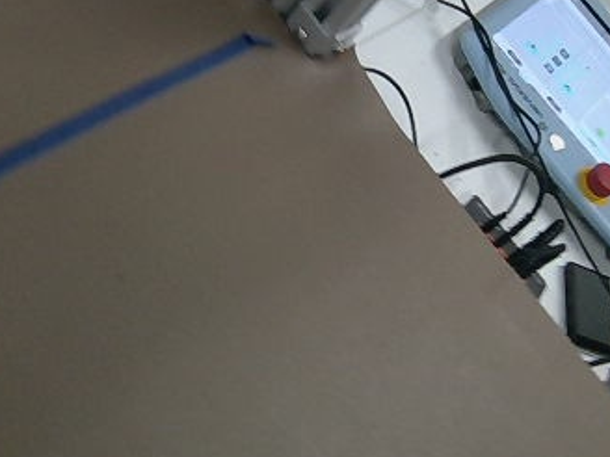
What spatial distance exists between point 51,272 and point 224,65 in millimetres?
162

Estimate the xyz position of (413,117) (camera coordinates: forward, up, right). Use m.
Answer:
(0.685, 0.089, 0.087)

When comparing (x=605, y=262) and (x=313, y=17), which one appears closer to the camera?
(x=313, y=17)

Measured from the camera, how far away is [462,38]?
28.64 inches

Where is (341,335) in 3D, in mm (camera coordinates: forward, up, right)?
(460, -57, 20)

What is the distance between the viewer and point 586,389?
52.7 cm

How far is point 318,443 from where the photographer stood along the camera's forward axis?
0.429m

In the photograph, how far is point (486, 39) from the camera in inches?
28.67

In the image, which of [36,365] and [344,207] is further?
[344,207]

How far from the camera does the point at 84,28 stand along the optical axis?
463 millimetres

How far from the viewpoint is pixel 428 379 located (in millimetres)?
475

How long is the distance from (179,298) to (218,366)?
39 mm

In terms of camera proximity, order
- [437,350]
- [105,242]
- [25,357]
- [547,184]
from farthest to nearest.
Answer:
1. [547,184]
2. [437,350]
3. [105,242]
4. [25,357]

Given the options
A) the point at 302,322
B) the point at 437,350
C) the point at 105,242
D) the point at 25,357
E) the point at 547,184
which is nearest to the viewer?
the point at 25,357

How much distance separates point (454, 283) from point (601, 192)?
0.854ft

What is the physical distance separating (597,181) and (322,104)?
0.988ft

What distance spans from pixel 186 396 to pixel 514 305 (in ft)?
0.726

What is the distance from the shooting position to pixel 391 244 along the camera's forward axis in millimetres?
501

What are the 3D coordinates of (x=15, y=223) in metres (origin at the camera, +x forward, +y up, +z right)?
(0.404, 0.002, -0.132)

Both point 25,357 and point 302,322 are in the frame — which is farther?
point 302,322

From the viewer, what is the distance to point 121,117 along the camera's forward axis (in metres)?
0.452

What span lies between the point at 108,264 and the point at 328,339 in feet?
0.393

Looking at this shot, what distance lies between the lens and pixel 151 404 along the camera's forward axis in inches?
15.73
